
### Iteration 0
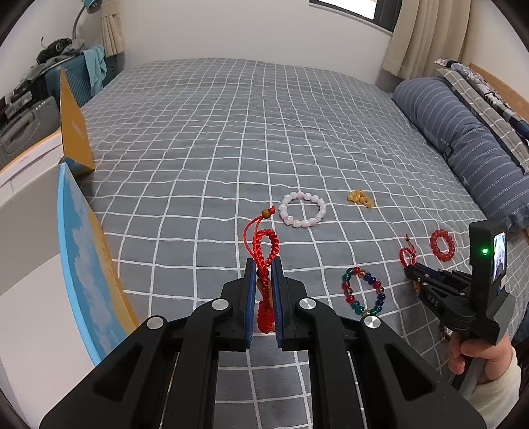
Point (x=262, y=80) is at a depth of 73 cm.
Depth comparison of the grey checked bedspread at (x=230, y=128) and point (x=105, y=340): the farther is the grey checked bedspread at (x=230, y=128).

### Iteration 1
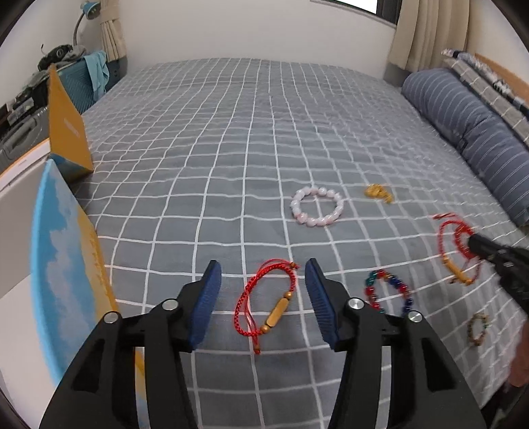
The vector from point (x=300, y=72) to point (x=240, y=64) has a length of 27 cm.
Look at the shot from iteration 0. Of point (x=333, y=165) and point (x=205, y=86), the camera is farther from point (x=205, y=86).
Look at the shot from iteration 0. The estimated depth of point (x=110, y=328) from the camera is 10 cm.
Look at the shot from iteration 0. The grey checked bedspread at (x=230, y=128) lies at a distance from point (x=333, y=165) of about 25 cm.
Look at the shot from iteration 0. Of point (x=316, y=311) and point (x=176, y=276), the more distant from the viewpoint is point (x=176, y=276).
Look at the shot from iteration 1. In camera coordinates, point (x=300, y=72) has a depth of 75 cm.
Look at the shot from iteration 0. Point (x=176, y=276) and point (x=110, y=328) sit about 11 cm from each other.
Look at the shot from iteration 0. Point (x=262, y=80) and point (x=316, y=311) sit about 89 cm from each other.
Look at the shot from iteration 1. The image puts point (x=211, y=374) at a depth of 13 cm.
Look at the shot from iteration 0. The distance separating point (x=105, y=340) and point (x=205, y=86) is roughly 82 cm.
